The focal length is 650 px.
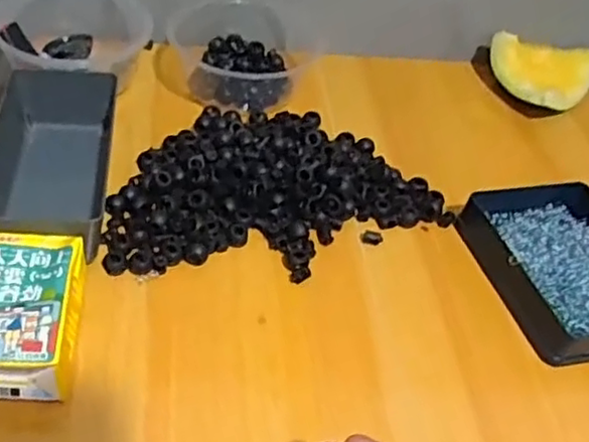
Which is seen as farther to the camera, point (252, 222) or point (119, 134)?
point (119, 134)

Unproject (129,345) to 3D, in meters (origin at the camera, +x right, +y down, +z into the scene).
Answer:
(-0.111, 0.084, 0.418)

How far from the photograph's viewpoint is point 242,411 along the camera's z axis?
397mm

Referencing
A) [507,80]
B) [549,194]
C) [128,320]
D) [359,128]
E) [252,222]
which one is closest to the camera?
[128,320]

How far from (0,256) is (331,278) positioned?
23.9 centimetres

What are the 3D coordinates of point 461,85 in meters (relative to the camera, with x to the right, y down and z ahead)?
(0.168, -0.138, 0.725)

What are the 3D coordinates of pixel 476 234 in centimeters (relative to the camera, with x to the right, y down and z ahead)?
(13.9, 1.2, 53.8)

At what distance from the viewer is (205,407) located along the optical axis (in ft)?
1.295

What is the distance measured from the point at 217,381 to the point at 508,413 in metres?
0.190

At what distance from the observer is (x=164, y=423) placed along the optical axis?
0.381 m

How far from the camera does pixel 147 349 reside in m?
0.418

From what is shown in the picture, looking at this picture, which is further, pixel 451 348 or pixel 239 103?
pixel 239 103

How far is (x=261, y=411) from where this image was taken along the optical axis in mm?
400

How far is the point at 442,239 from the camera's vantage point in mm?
551

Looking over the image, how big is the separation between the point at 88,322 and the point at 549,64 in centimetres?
55.2

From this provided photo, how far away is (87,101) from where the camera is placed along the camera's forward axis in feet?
1.953

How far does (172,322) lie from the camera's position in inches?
17.20

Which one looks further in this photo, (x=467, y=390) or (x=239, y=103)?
(x=239, y=103)

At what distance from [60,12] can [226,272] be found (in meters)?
0.337

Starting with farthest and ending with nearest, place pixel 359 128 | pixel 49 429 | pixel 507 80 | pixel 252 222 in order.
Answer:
pixel 507 80
pixel 359 128
pixel 252 222
pixel 49 429

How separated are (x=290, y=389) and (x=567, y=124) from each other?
447 mm

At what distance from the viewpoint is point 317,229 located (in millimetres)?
524

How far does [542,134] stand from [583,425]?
1.120 ft
